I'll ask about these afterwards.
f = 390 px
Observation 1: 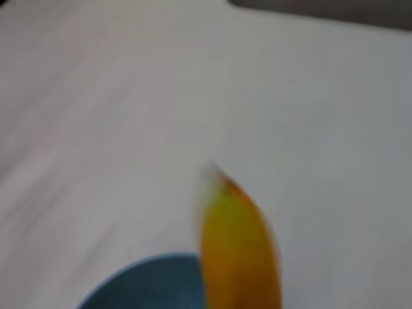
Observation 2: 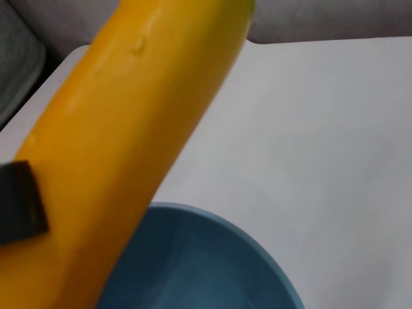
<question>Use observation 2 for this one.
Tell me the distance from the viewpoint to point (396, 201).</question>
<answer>327 mm.</answer>
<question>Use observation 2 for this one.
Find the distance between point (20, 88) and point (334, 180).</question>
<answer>630 mm.</answer>
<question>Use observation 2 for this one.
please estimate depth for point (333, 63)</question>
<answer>458 mm.</answer>
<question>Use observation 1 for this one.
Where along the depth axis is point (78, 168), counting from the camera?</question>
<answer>422 mm.</answer>
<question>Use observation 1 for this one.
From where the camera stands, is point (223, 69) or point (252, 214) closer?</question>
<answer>Point (252, 214).</answer>
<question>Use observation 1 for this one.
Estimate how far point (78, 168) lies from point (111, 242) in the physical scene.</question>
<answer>103 mm.</answer>
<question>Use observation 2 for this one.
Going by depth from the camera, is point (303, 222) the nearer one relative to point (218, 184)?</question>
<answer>Yep.</answer>
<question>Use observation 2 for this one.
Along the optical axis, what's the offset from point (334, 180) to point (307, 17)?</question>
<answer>134 mm.</answer>
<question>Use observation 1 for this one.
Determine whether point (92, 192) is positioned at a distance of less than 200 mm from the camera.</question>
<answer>Nope.</answer>
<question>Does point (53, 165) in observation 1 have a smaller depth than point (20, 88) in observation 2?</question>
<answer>Yep.</answer>
